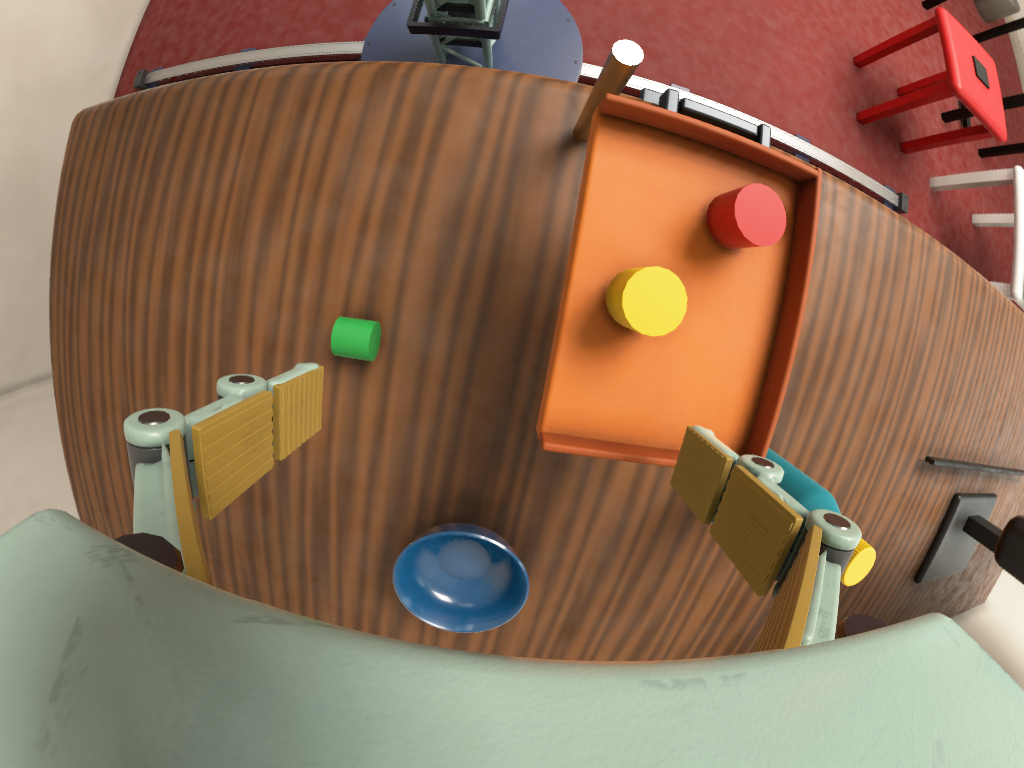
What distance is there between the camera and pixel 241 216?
33.6cm

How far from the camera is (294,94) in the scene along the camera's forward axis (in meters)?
0.308

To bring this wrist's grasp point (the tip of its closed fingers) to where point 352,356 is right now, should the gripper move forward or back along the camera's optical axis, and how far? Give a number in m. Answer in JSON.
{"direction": "forward", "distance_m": 0.144}

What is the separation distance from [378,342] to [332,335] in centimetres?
4.4

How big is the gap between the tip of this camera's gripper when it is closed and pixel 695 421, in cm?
12.6

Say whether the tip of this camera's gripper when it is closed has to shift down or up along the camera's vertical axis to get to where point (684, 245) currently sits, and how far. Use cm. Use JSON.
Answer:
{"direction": "up", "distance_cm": 9.9}

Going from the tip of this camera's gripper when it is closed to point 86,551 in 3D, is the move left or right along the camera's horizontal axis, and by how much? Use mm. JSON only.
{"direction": "left", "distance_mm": 35}

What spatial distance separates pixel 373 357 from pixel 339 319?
44 mm

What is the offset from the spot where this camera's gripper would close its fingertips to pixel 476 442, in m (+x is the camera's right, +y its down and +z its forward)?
(-0.029, 0.033, 0.192)

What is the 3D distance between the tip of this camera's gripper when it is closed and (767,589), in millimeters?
132

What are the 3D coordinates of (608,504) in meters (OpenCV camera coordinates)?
(0.096, 0.120, 0.409)

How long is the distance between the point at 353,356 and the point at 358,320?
0.030 metres

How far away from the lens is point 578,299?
0.229 metres

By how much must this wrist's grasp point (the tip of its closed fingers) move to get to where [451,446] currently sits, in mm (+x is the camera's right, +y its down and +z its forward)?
(-52, 37, 193)

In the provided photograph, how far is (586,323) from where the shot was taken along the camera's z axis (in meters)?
0.232

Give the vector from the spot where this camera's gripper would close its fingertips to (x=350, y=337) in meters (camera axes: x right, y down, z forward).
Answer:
(-0.128, -0.059, 0.134)

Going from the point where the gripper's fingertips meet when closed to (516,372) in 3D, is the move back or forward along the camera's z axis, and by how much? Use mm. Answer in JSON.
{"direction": "forward", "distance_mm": 177}

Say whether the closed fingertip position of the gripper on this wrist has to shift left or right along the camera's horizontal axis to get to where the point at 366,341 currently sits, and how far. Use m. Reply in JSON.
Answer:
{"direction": "left", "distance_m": 0.114}

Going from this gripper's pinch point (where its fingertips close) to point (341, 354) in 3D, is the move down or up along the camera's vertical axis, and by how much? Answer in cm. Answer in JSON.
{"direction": "up", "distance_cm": 4.6}

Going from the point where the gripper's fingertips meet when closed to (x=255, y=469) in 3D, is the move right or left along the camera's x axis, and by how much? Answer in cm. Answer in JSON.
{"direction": "left", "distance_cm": 9.0}
